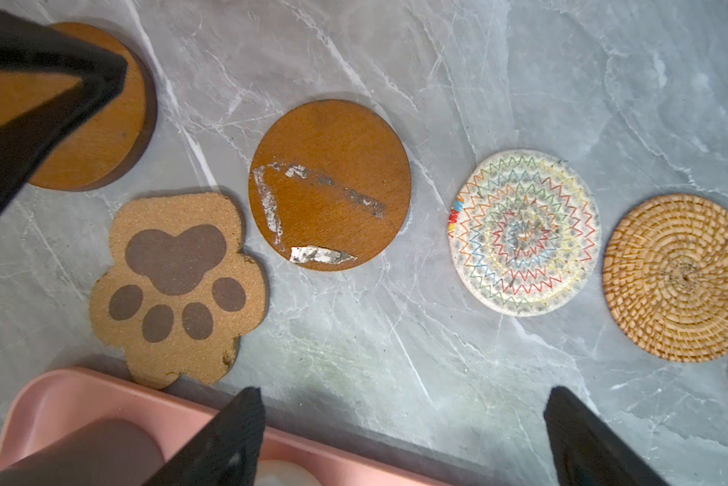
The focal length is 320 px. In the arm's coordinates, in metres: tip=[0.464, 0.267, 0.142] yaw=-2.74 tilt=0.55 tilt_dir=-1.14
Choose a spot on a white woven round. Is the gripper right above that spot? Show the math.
White woven round: at (523, 232)
Spot straight below the gripper: (409, 315)
Gap right in the picture: about 0.078 m
Gap up in the picture: about 0.053 m
Picture right, in the arm's axes = (cos(yaw), sin(yaw)) = (cos(-2.74), sin(-2.74)) = (-0.920, -0.391)
Picture up, in the arm's axes = (-sin(yaw), cos(yaw)) = (0.391, -0.920)
Move = gap right * picture right + gap up * picture up = 0.078 * (-0.920, -0.391) + 0.053 * (0.391, -0.920) = (-0.051, -0.079) m
Target = tip + move = (0.464, 0.267) + (-0.051, -0.079) = (0.413, 0.188) m
Distance to move = sqrt((-0.051)^2 + (-0.079)^2) = 0.094 m
Lined up (within 0.02 m)? 0.094 >= 0.02, so no
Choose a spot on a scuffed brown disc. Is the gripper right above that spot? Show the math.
Scuffed brown disc: at (330, 182)
Spot straight below the gripper: (409, 315)
Gap right in the picture: about -0.053 m
Gap up in the picture: about 0.085 m
Picture right, in the arm's axes = (cos(yaw), sin(yaw)) = (cos(-2.74), sin(-2.74)) = (-0.920, -0.391)
Picture up, in the arm's axes = (-sin(yaw), cos(yaw)) = (0.391, -0.920)
Move = gap right * picture right + gap up * picture up = -0.053 * (-0.920, -0.391) + 0.085 * (0.391, -0.920) = (0.082, -0.057) m
Target = tip + move = (0.464, 0.267) + (0.082, -0.057) = (0.546, 0.210) m
Distance to move = sqrt(0.082^2 + (-0.057)^2) = 0.100 m
Lined up (within 0.02 m)? 0.100 >= 0.02, so no
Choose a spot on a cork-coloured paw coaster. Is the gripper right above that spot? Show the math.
Cork-coloured paw coaster: at (178, 285)
Spot straight below the gripper: (409, 315)
Gap right in the picture: about -0.158 m
Gap up in the picture: about 0.020 m
Picture right, in the arm's axes = (cos(yaw), sin(yaw)) = (cos(-2.74), sin(-2.74)) = (-0.920, -0.391)
Picture up, in the arm's axes = (-sin(yaw), cos(yaw)) = (0.391, -0.920)
Move = gap right * picture right + gap up * picture up = -0.158 * (-0.920, -0.391) + 0.020 * (0.391, -0.920) = (0.153, 0.043) m
Target = tip + move = (0.464, 0.267) + (0.153, 0.043) = (0.617, 0.310) m
Distance to move = sqrt(0.153^2 + 0.043^2) = 0.159 m
Lined up (within 0.02 m)? 0.159 >= 0.02, so no
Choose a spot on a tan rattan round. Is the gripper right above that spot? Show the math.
Tan rattan round: at (683, 277)
Spot straight below the gripper: (409, 315)
Gap right in the picture: about 0.188 m
Gap up in the picture: about 0.023 m
Picture right, in the arm's axes = (cos(yaw), sin(yaw)) = (cos(-2.74), sin(-2.74)) = (-0.920, -0.391)
Picture up, in the arm's axes = (-sin(yaw), cos(yaw)) = (0.391, -0.920)
Move = gap right * picture right + gap up * picture up = 0.188 * (-0.920, -0.391) + 0.023 * (0.391, -0.920) = (-0.164, -0.095) m
Target = tip + move = (0.464, 0.267) + (-0.164, -0.095) = (0.300, 0.172) m
Distance to move = sqrt((-0.164)^2 + (-0.095)^2) = 0.190 m
Lined up (within 0.02 m)? 0.190 >= 0.02, so no
